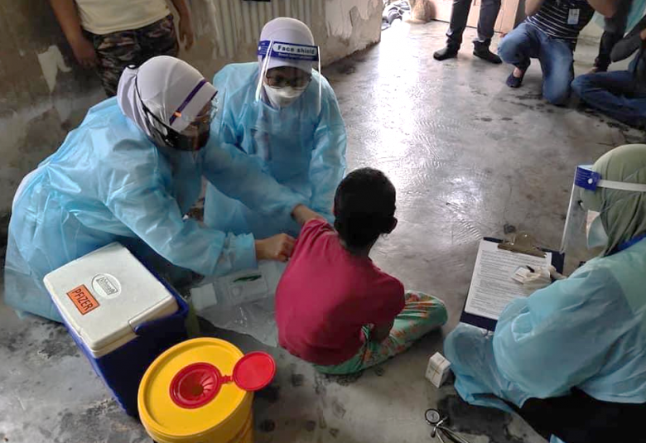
I'm checking: the white paper form at (498, 279) further than 8 ft from the camera? Reply YES or NO.
NO

What is the depth value of the red lid on sharps container at (212, 379), in feet?
4.3 ft

Estimate how far from the lens the point at (601, 289) is. Give it in feet.
3.8 ft

Based on this photo, what's the distance between the red lid on sharps container at (212, 379) and the white paper form at (498, 279), in feet?
2.6 ft

In this photo, does the point at (327, 252) lie less than 6.5 ft from the point the shot was taken from? Reply YES or NO.
YES

